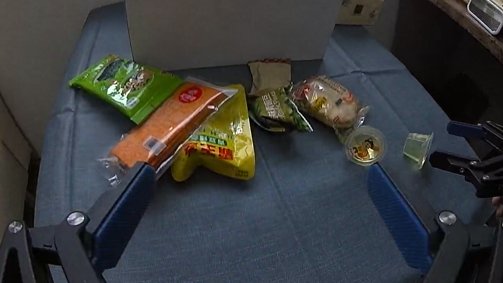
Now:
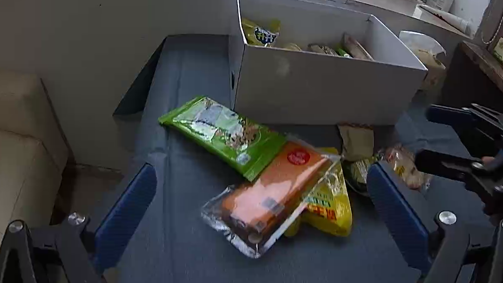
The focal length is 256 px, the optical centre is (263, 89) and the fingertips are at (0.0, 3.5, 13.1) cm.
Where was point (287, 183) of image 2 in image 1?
[173, 122]
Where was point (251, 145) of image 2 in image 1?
[142, 89]
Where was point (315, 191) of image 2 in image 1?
[206, 128]
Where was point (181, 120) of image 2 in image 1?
[86, 79]
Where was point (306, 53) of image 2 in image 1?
out of view
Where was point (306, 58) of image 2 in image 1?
out of view
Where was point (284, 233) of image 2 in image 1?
[167, 175]
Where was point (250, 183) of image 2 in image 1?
[138, 126]
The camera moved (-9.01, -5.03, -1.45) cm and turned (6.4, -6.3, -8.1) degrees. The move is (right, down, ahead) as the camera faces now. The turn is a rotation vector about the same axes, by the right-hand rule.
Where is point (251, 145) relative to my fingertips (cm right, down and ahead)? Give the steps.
Same point in image 1: (142, 89)
Lens distortion: too large to triangulate
Depth by eye: about 28.4 cm
Right of the camera = (x - centre x) * depth / focal length = (251 - 263) * 28.4 / 256 = -1.3 cm
Down from the camera = (y - centre y) * depth / focal length = (145 - 89) * 28.4 / 256 = 6.2 cm
From the fingertips = (right, down, depth) - fingertips = (-1.3, 6.2, 28.4) - (0.0, 3.5, 13.1) = (-1.3, 2.7, 15.3) cm
Would closing now pinch that exact spot? no
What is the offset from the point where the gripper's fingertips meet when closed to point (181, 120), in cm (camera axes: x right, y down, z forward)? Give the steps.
Same point in image 1: (86, 79)
Lens distortion: too large to triangulate
Depth by eye: about 30.9 cm
Right of the camera: about -10.4 cm
Down from the camera: about 3.9 cm
From the fingertips = (right, down, depth) - fingertips = (-10.4, 3.9, 30.9) - (0.0, 3.5, 13.1) = (-10.4, 0.4, 17.8) cm
Would closing now pinch that exact spot? no
